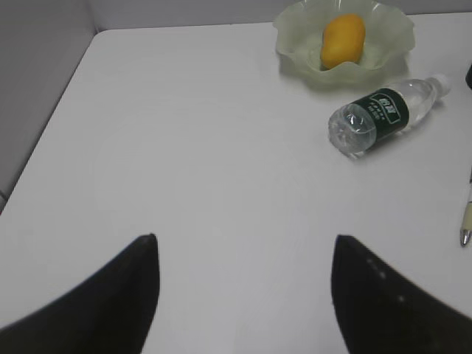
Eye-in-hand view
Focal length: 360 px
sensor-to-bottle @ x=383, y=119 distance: 41.9 cm
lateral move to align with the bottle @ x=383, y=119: 16.5 cm to the right
